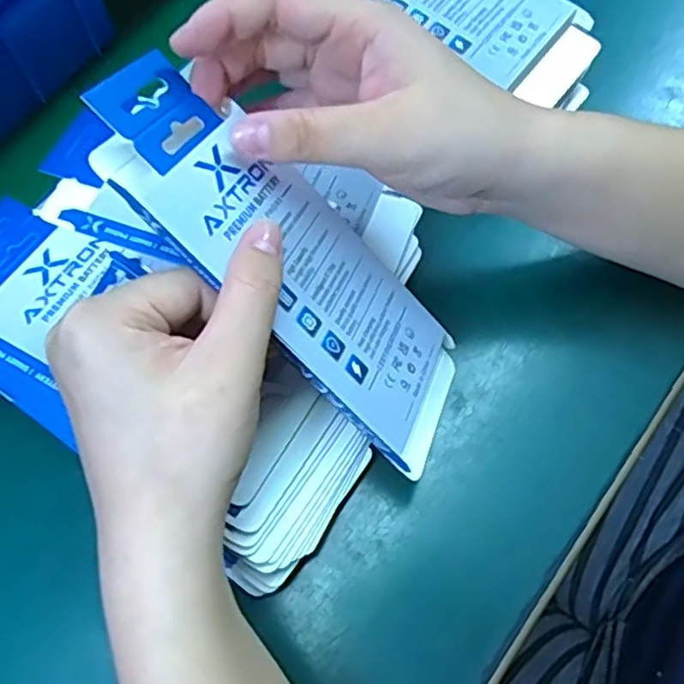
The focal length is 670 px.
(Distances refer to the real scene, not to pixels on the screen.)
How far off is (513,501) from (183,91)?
0.230m

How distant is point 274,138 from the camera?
246 mm

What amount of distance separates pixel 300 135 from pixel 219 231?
0.046 m

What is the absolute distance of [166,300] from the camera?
228 mm

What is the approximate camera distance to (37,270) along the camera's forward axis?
0.318 metres

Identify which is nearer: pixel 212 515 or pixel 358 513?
pixel 212 515

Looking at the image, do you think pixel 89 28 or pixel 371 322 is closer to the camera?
pixel 371 322

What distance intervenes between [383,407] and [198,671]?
0.373ft

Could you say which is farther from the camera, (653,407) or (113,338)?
(653,407)

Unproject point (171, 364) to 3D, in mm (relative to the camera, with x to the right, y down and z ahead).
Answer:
(-55, 7, 216)

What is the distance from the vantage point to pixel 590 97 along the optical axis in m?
0.385

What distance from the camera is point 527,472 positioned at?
0.321 metres

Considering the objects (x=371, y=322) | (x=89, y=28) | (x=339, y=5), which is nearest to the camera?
(x=339, y=5)

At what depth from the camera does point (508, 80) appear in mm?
346

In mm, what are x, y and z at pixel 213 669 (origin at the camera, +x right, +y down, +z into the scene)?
(-39, 101, 206)

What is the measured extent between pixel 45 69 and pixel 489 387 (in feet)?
1.033

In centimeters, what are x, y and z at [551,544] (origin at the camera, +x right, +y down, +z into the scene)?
(9.7, 9.3, 30.9)

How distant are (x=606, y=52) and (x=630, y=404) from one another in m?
0.213

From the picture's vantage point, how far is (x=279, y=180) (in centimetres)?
27.4

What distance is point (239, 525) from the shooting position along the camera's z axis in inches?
10.69

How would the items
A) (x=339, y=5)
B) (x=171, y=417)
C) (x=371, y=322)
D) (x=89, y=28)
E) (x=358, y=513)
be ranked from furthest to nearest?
(x=89, y=28) → (x=358, y=513) → (x=371, y=322) → (x=339, y=5) → (x=171, y=417)

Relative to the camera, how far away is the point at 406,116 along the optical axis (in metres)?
0.242
